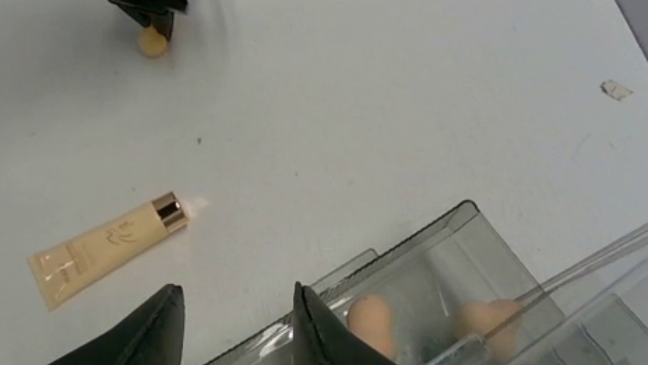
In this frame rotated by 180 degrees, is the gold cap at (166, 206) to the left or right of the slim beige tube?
left
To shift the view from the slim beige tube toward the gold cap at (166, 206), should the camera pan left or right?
right
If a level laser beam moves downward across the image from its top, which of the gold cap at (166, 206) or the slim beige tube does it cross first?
the gold cap
